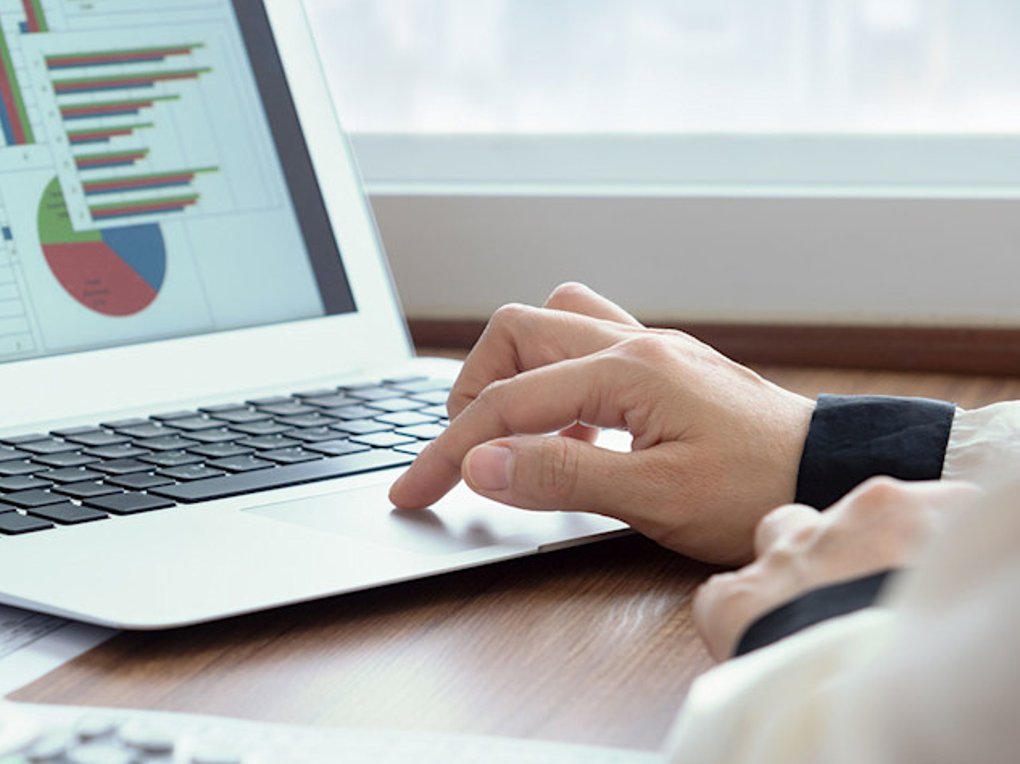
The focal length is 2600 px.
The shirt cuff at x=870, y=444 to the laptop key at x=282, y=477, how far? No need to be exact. 18 cm
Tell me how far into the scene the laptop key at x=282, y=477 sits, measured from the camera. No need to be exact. 81 cm
